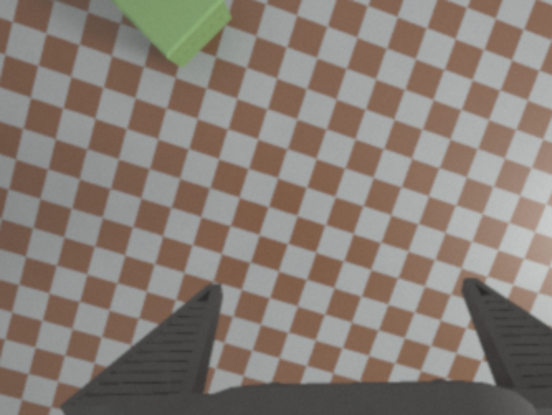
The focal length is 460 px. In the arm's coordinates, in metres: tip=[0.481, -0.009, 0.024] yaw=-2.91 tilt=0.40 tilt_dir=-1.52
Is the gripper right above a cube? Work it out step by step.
Cube: at (171, 2)
Spot straight below the gripper: (323, 242)
Error right in the picture ≈ -0.054 m
Error up in the picture ≈ 0.094 m
Picture right, in the arm's axes = (cos(yaw), sin(yaw)) = (cos(-2.91), sin(-2.91)) = (-0.973, -0.230)
Picture up, in the arm's axes = (-sin(yaw), cos(yaw)) = (0.230, -0.973)
Move = error right × picture right + error up × picture up = -0.054 × (-0.973, -0.230) + 0.094 × (0.230, -0.973) = (0.074, -0.079) m
Target = tip + move = (0.481, -0.009) + (0.074, -0.079) = (0.555, -0.088) m
Distance to move = √(0.074² + (-0.079)²) = 0.108 m
Lined up (within 0.02 m)? 0.108 ≥ 0.02, so no
